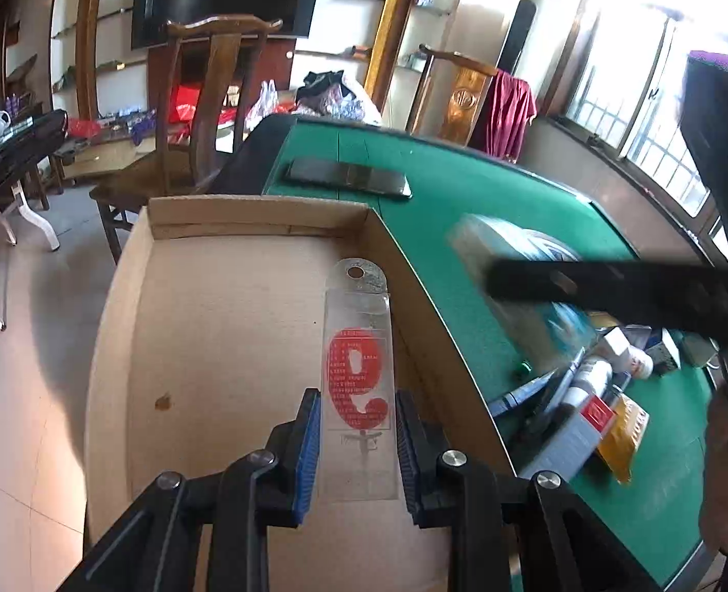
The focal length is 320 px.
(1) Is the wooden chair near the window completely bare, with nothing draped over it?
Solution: No, a dark red cloth hangs on it.
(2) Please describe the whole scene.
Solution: A gripper is over an open cardboard box, with a clear plastic packet bearing a red design between its jaws. Beside the box is a green surface with a dark flat device and a pile of assorted small items. Wooden chairs, cluttered shelves and a bright window are in the background.
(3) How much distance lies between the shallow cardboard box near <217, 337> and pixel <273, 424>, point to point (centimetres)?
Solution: 6.8
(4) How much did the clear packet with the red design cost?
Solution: I can't tell its price from the photo.
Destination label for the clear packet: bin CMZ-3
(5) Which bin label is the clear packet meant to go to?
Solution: Bin CMZ-3
